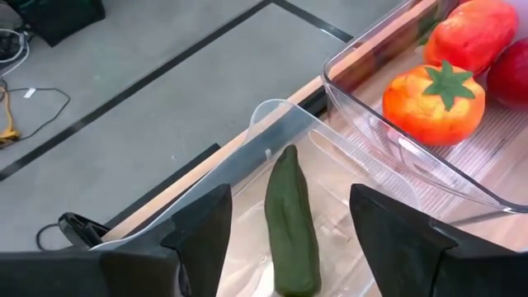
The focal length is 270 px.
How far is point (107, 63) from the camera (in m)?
1.762
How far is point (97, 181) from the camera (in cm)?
132.7
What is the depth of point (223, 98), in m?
1.458
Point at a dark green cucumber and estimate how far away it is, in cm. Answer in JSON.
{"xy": [286, 203], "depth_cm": 22.2}
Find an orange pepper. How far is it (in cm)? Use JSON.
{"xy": [433, 96], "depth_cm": 22.1}
